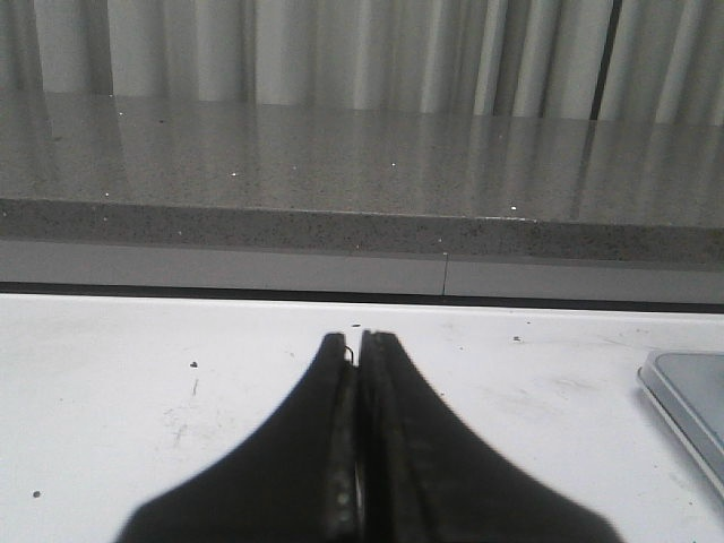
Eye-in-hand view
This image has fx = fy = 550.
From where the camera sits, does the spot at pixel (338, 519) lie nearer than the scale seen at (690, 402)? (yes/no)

Yes

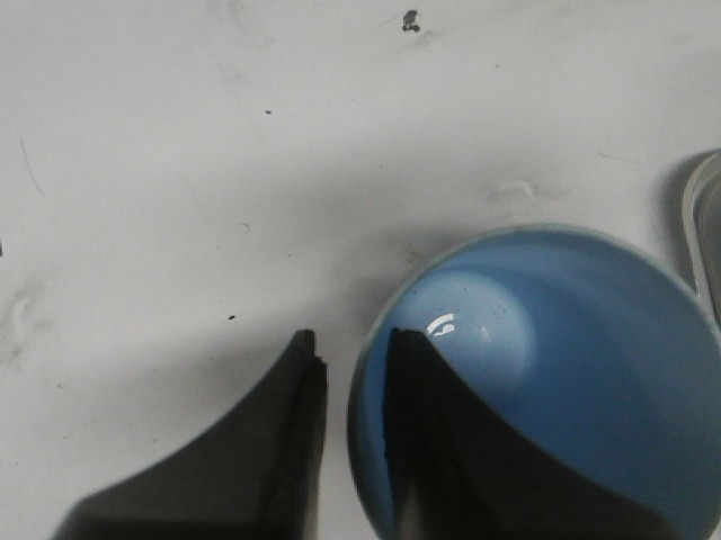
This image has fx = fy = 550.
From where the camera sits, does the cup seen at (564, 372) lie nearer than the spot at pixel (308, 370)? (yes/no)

No

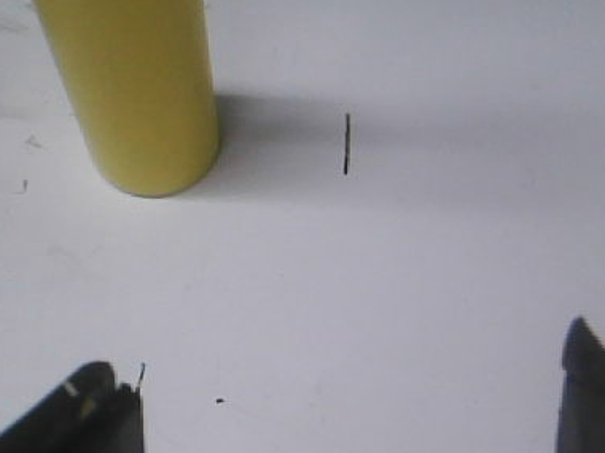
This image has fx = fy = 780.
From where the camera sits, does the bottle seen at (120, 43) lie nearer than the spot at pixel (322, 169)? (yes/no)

Yes

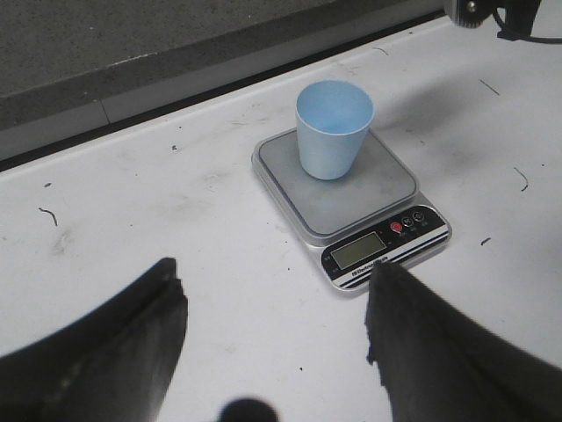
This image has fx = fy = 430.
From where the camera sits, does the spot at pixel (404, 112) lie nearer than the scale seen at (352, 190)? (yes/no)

No

